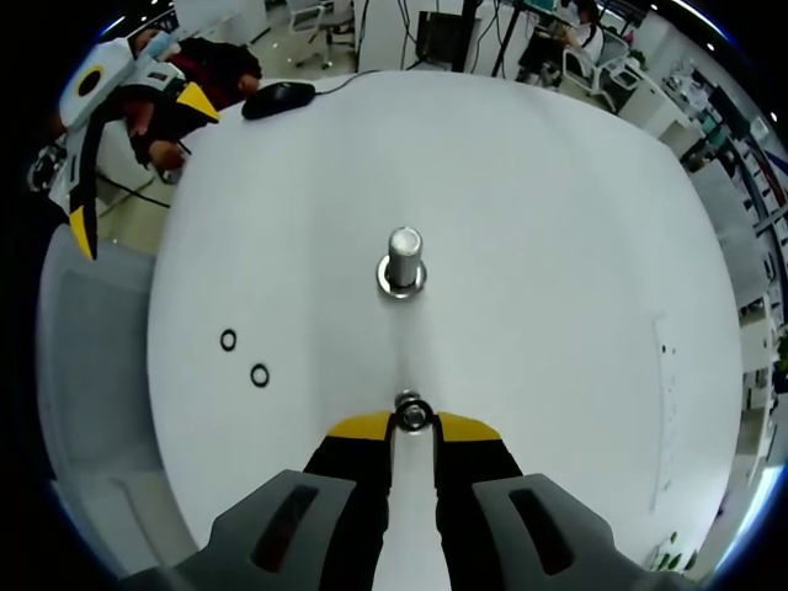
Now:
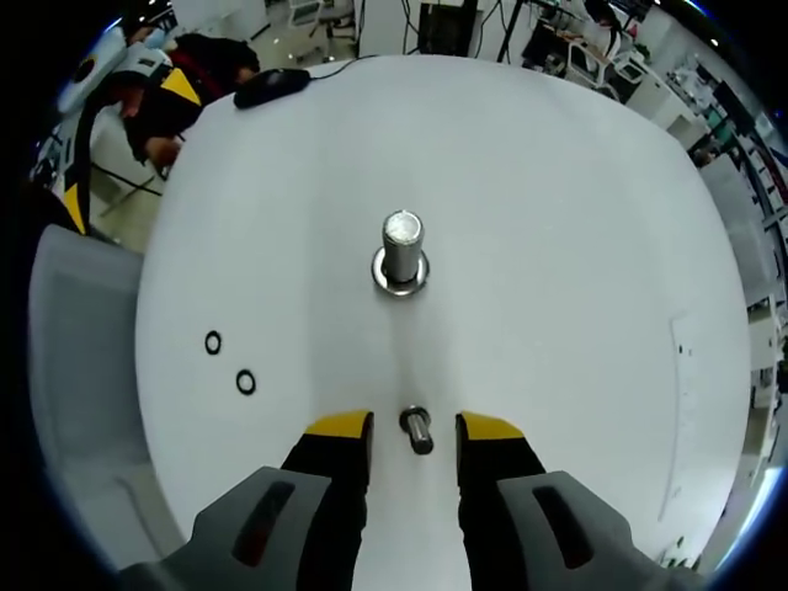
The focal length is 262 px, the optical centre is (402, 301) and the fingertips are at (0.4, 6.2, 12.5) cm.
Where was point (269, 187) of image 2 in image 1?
[279, 199]
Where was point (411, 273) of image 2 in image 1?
[411, 279]
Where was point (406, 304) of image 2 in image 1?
[406, 305]
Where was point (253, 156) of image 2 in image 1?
[262, 169]
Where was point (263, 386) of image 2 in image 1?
[276, 379]
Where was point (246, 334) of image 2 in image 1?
[259, 331]
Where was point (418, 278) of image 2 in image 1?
[416, 283]
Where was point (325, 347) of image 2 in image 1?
[332, 345]
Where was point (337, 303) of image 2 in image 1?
[344, 305]
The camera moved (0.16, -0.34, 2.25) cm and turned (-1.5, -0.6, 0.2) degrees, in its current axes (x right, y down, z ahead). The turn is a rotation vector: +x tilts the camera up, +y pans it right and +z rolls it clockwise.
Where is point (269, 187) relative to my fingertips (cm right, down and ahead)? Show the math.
Match in image 1: (279, 199)
Lens distortion: too large to triangulate
Depth: about 19.2 cm
Right of the camera: about -11.7 cm
Down from the camera: about -9.9 cm
From the fingertips = (right, down, depth) - fingertips = (-11.7, -9.9, 19.2) - (0.4, 6.2, 12.5) = (-12.1, -16.1, 6.7) cm
Between the fingers? no
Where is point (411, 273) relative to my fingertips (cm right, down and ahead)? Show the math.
Match in image 1: (411, 279)
Lens distortion: small
With the camera's turn undone = (411, 279) rotated by (1.5, 0.6, -0.2) degrees = (414, 272)
Parallax in x = 414 - 411 = 3 px, too small to triangulate
Depth: about 14.6 cm
Right of the camera = (x - centre x) * depth / focal length = (411 - 402) * 14.6 / 262 = 0.5 cm
Down from the camera = (y - centre y) * depth / focal length = (273 - 301) * 14.6 / 262 = -1.6 cm
From the fingertips = (right, down, depth) - fingertips = (0.5, -1.6, 14.6) - (0.4, 6.2, 12.5) = (0.1, -7.8, 2.1) cm
Between the fingers? no
